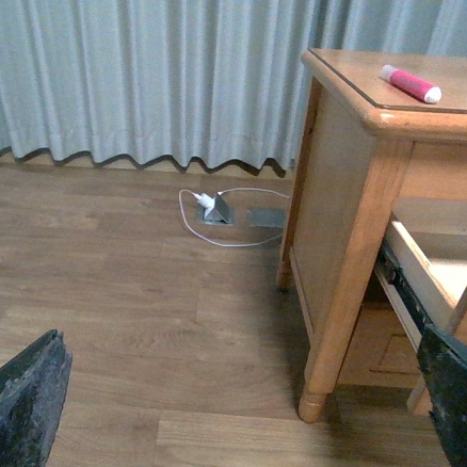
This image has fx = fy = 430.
How far are the tips of the gripper jaws from the pink marker @ 421,90?
414mm.
